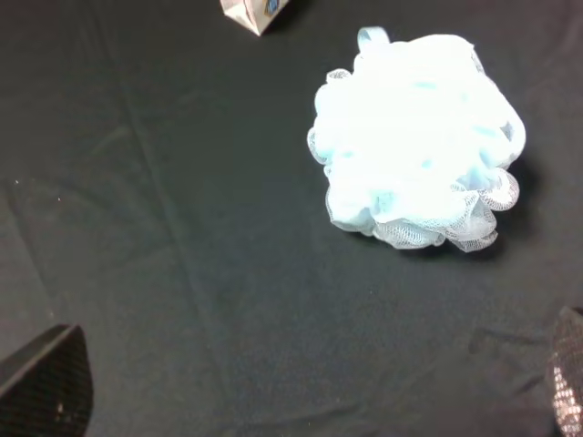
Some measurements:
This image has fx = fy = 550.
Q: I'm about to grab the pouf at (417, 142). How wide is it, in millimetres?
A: 136 mm
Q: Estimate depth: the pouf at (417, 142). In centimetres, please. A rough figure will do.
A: 33 cm
